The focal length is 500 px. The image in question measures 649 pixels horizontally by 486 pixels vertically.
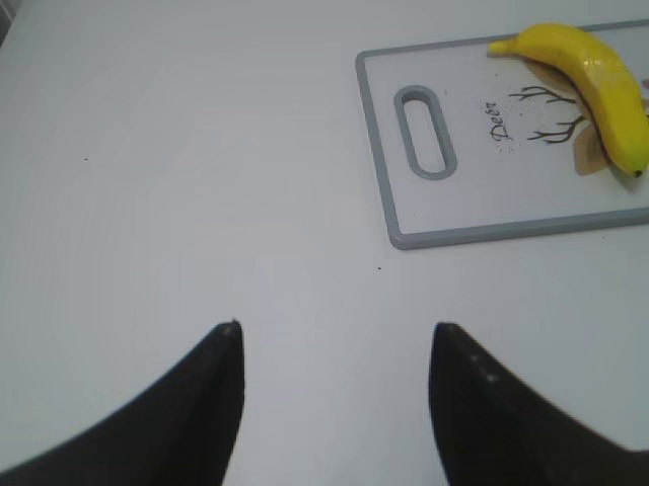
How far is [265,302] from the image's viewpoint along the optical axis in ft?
1.217

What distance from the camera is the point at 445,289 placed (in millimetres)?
369

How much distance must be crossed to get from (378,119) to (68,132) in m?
0.296

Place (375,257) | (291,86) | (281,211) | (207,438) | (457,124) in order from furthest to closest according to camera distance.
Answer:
(291,86) → (457,124) → (281,211) → (375,257) → (207,438)

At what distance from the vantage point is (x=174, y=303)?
37.5 cm

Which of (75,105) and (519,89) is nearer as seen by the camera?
(519,89)

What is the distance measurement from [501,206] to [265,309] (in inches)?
7.98

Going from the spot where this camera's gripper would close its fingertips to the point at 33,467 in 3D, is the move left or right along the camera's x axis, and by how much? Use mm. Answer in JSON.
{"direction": "left", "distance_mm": 40}

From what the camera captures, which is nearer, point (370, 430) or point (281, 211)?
point (370, 430)

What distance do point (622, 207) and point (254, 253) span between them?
0.952 feet

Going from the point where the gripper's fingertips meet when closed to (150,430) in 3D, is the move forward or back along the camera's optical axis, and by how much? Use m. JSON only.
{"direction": "back", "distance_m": 0.047}

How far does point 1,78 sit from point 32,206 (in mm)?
193

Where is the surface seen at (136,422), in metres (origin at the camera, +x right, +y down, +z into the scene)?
(-0.029, 0.029, 0.076)

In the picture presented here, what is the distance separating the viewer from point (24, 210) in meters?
0.432

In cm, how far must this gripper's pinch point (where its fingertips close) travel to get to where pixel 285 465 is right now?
22.3

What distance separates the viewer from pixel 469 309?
0.359m

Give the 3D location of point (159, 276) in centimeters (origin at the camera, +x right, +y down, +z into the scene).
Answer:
(-13.0, 3.8, 38.8)

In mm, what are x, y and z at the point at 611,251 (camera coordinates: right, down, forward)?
(215, 18, 379)

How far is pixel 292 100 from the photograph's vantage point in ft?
1.597

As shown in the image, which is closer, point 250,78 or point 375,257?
point 375,257

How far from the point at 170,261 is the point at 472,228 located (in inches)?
9.37

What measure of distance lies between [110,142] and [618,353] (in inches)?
17.77

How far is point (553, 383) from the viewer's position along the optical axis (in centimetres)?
32.8

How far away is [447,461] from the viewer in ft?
0.347

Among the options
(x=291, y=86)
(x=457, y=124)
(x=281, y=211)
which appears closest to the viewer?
(x=281, y=211)

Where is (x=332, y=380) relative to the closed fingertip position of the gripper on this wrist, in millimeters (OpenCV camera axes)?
(1, 70, 216)

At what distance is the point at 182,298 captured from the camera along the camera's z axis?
377 millimetres
